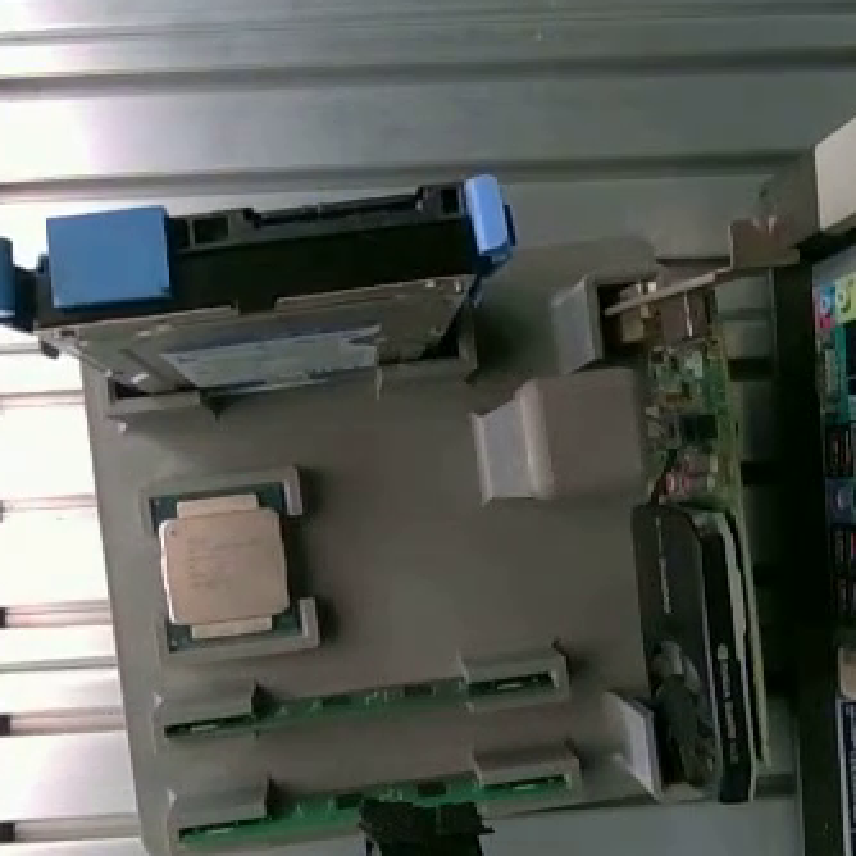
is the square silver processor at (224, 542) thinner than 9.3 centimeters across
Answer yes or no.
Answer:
Yes.
